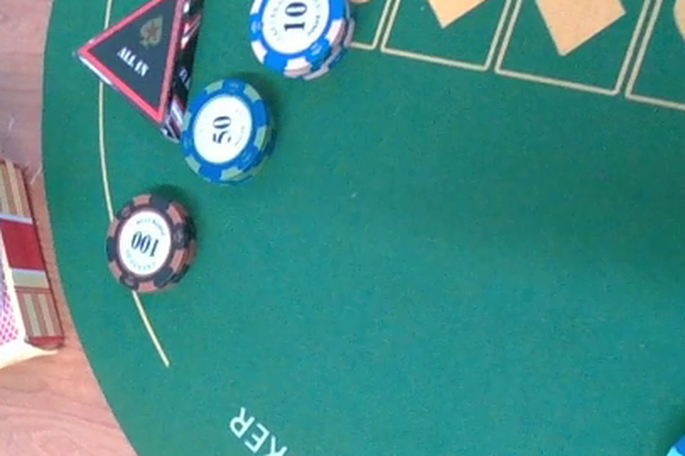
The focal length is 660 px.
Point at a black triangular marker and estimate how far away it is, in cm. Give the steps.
Pixel: (144, 54)
Edges: (126, 96), (200, 12)
Apparent size = √((200 - 126)² + (96 - 12)²) = 112 px
Physical size ≈ 4.6 cm
Depth = focal length · physical size / apparent size = 660 · 4.6 / 112 = 27.1 cm
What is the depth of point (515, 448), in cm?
22.2
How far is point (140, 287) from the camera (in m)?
0.269
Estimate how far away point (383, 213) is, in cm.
24.3
